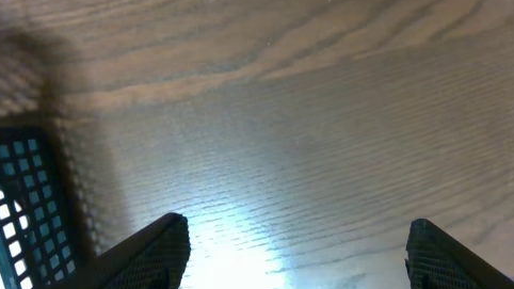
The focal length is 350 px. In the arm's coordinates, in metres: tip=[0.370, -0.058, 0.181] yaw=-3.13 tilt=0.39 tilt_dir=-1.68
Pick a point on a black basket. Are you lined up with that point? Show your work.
Black basket: pixel (5, 156)
Spot straight below the gripper: (285, 150)
Error right in the image ≈ -0.185 m
Error up in the image ≈ 0.003 m
Image right, in the arm's axes = (cos(yaw), sin(yaw)) = (cos(-3.13), sin(-3.13)) = (-1.000, -0.012)
Image up, in the arm's axes = (-sin(yaw), cos(yaw)) = (0.012, -1.000)
Move = error right × image right + error up × image up = -0.185 × (-1.000, -0.012) + 0.003 × (0.012, -1.000) = (0.185, -0.001) m
New position = tip + move = (0.370, -0.058) + (0.185, -0.001) = (0.555, -0.059) m
Distance to move = √(0.185² + (-0.001)²) = 0.185 m
Lined up (within 0.02 m)? 0.185 ≥ 0.02, so no
